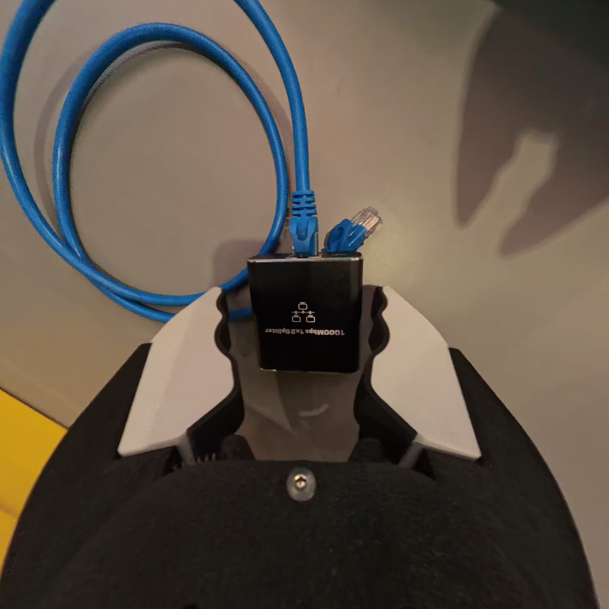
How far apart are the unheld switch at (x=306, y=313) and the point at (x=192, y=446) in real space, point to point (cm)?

7.0

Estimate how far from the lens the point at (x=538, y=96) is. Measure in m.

0.125

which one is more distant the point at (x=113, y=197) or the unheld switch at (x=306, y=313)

point at (x=113, y=197)

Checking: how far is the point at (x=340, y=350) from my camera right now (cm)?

12.1

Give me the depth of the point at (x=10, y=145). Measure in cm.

12.7

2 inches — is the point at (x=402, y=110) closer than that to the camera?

no

